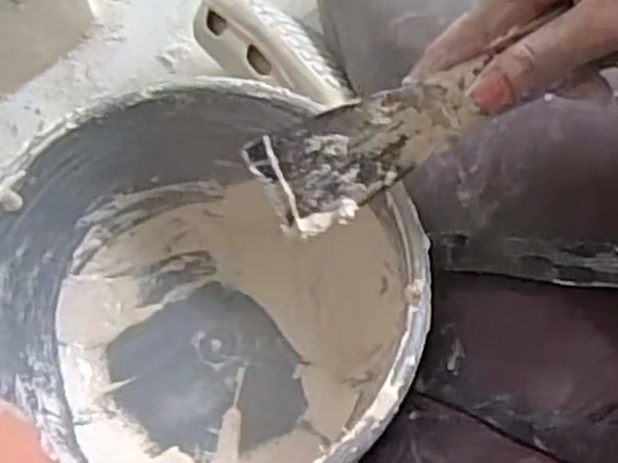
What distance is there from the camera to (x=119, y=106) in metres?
0.45

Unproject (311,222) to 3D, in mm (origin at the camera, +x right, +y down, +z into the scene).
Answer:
(1, -4, 392)

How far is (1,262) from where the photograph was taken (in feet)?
1.46

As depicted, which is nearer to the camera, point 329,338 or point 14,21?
point 329,338

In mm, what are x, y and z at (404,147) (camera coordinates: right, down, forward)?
(44, -39, 379)

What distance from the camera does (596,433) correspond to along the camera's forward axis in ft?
1.21

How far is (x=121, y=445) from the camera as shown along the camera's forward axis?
0.47 m

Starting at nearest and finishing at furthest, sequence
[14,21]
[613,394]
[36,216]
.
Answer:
[613,394], [36,216], [14,21]

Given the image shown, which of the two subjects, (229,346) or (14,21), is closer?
(229,346)

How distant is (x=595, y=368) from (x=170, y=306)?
26.1 centimetres

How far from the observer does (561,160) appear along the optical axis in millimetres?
419

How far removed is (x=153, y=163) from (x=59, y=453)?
17.6 cm

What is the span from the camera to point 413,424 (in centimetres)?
39.8

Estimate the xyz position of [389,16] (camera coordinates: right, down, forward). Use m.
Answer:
(0.049, -0.129, 0.497)

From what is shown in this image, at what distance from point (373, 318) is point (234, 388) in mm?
94

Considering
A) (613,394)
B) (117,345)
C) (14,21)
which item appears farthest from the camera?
(14,21)

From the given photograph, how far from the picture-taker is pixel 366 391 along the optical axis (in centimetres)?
45.7

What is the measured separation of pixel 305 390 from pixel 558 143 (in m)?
0.20

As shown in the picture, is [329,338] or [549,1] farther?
[329,338]

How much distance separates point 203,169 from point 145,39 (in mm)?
201

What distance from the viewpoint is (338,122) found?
1.252 ft

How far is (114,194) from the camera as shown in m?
0.50

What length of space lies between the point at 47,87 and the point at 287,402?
0.33m
